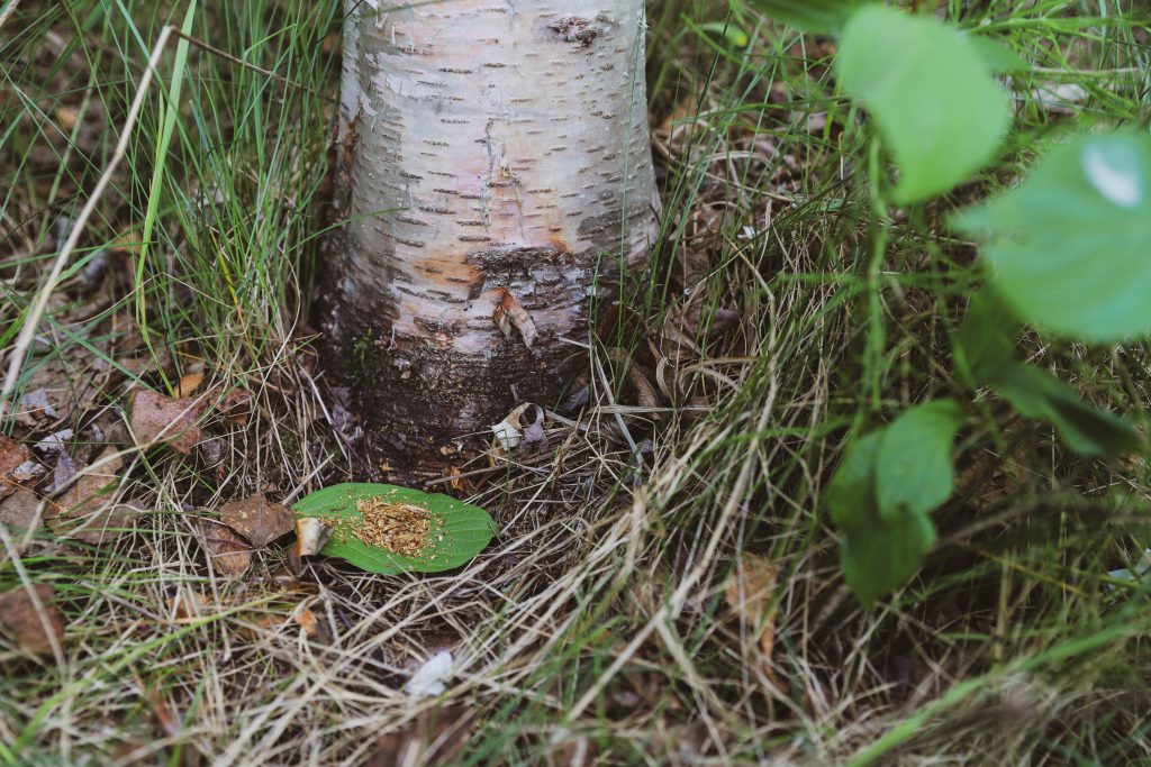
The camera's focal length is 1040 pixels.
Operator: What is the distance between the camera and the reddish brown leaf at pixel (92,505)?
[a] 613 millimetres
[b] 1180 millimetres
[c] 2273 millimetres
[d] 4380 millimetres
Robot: [a]
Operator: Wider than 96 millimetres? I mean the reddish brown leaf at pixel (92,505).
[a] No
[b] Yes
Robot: [a]
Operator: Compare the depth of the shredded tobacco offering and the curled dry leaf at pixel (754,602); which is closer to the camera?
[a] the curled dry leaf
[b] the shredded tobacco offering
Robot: [a]
